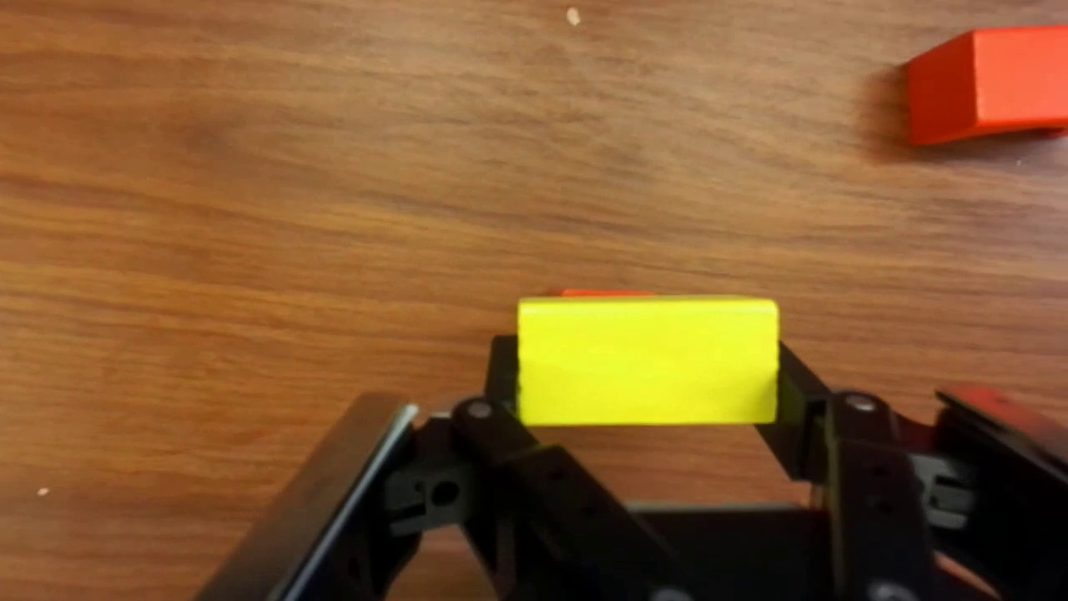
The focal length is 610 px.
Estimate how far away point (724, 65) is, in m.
0.212
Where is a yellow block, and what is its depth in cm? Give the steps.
Pixel: (647, 364)
Edge pixels: (518, 360), (779, 360)
Apparent size = 779 − 518 = 261 px
True size ≈ 6.1 cm
Depth = focal length × true size ÷ apparent size = 610 × 6.1 ÷ 261 = 14.3 cm
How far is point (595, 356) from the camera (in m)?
0.142
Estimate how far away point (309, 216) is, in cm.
20.4
